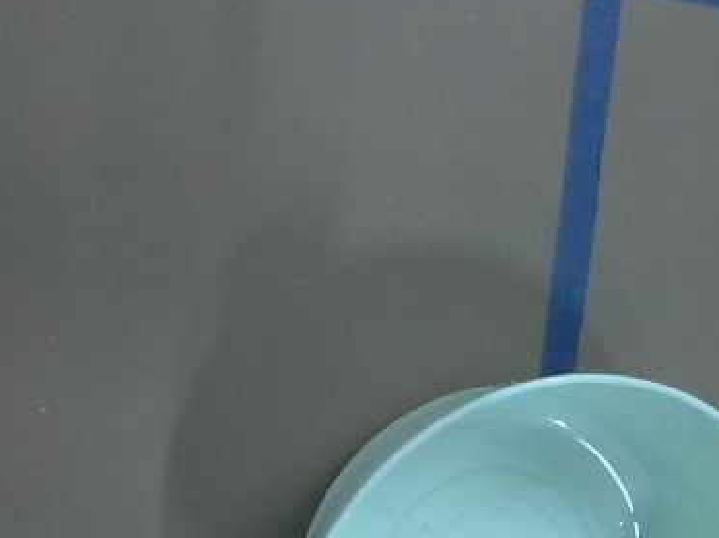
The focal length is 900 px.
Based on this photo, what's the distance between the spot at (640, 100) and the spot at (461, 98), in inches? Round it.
2 in
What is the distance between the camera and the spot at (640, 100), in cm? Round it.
23 cm
